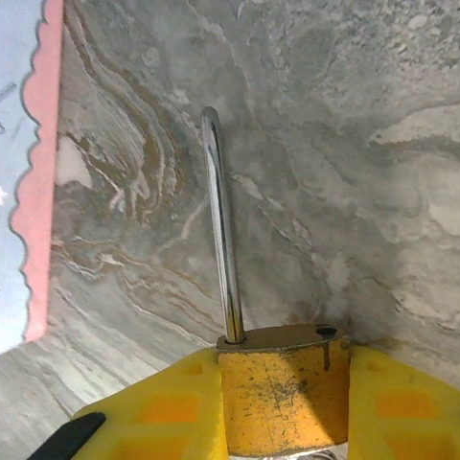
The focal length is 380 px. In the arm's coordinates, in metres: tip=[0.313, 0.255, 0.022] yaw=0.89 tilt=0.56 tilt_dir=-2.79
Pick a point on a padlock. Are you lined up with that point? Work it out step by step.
Padlock: at (279, 395)
Where the gripper would land: (286, 372)
Gap right in the image: about 0.005 m
Gap up in the image: about 0.002 m
Image right, in the arm's axes = (cos(yaw), sin(yaw)) = (cos(0.89), sin(0.89)) = (0.629, 0.777)
Image up, in the arm's axes = (-sin(yaw), cos(yaw)) = (-0.777, 0.629)
Move = gap right * image right + gap up * image up = 0.005 * (0.629, 0.777) + 0.002 * (-0.777, 0.629) = (0.002, 0.005) m
Goal = tip + move = (0.313, 0.255) + (0.002, 0.005) = (0.315, 0.260) m
Distance to move = sqrt(0.002^2 + 0.005^2) = 0.005 m
Lined up (within 0.02 m)? 0.005 < 0.02, so yes
